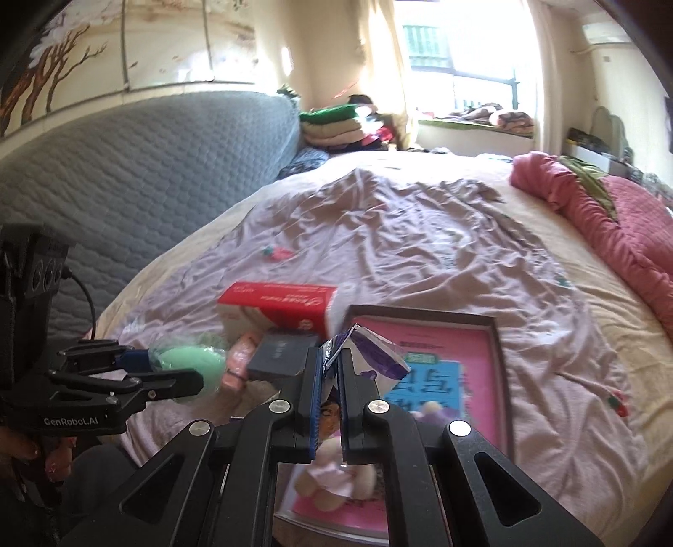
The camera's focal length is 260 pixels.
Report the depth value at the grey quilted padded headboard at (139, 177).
61.3 centimetres, roughly.
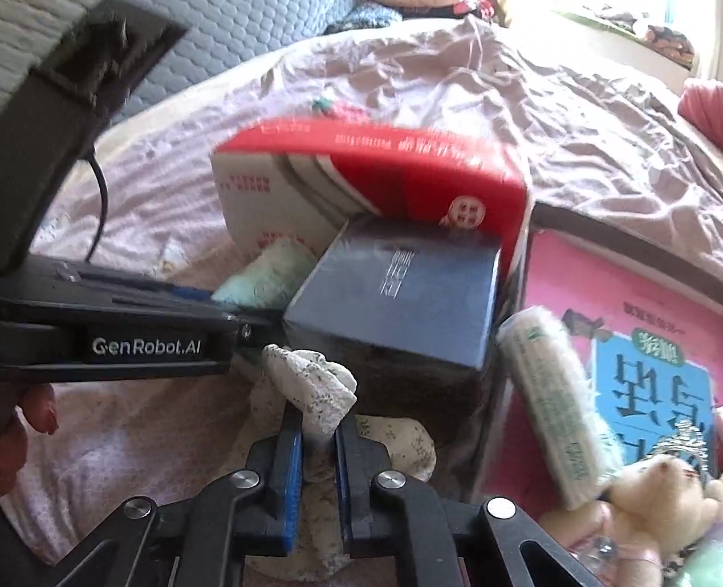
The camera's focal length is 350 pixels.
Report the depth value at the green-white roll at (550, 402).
10.7 centimetres, roughly.
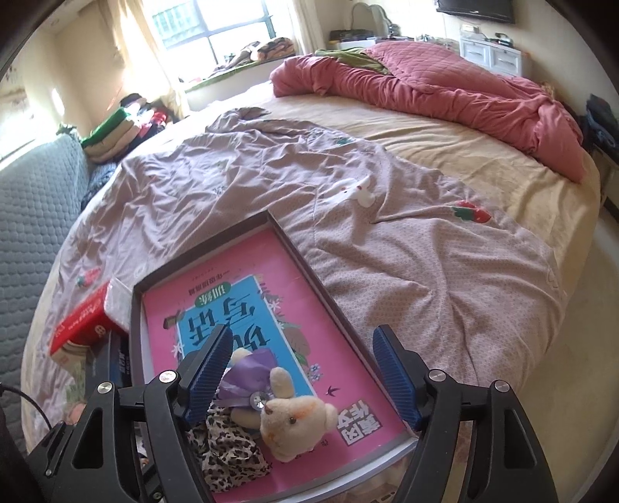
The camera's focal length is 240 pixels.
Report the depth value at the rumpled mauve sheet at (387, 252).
25.4 centimetres, roughly.
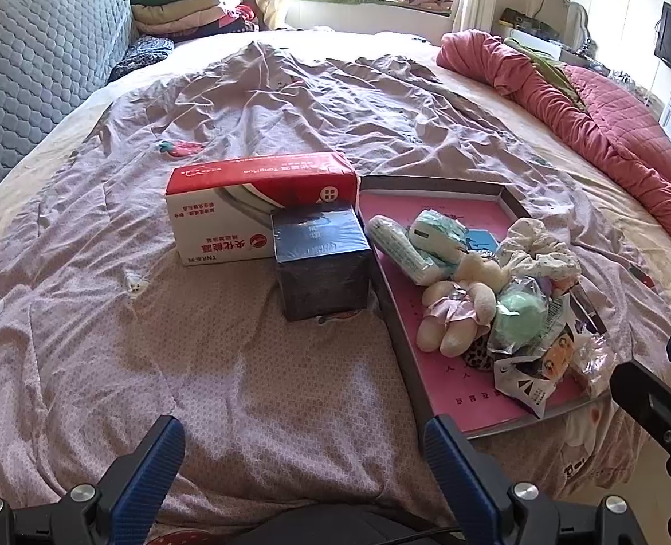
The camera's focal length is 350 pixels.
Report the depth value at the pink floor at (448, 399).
24.6 centimetres, roughly.
